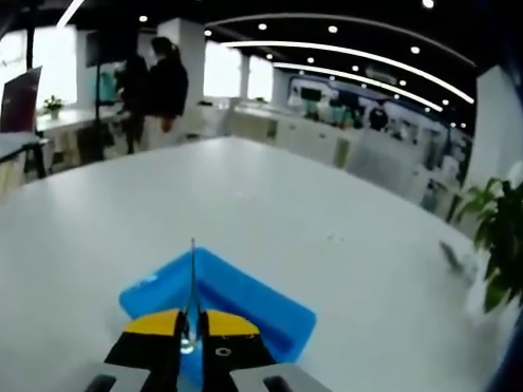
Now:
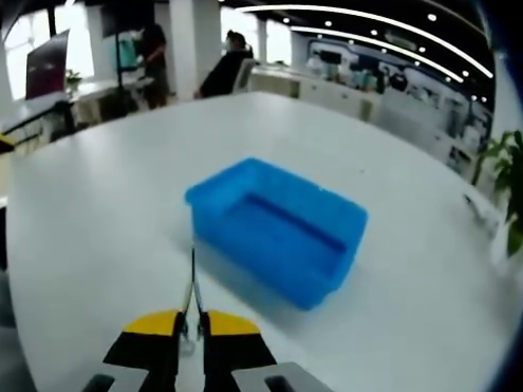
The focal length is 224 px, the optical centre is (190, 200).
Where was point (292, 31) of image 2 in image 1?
[274, 67]
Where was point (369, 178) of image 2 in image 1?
[337, 245]
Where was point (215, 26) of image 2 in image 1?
[198, 61]
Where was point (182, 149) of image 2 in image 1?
[141, 214]
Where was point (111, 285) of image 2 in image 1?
[60, 368]
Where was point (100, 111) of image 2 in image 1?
[77, 142]
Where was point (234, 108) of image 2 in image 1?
[208, 157]
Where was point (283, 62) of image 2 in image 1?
[263, 99]
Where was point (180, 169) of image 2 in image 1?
[134, 242]
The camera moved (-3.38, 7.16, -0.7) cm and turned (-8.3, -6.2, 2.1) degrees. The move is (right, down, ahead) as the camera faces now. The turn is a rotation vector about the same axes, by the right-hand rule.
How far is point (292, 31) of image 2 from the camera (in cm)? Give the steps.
Same point in image 1: (274, 67)
Lens distortion: too large to triangulate
Depth by eye ≈ 403.8 cm
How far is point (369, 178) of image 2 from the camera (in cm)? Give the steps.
Same point in image 1: (337, 245)
Lens distortion: too large to triangulate
Depth by eye ≈ 34.4 cm
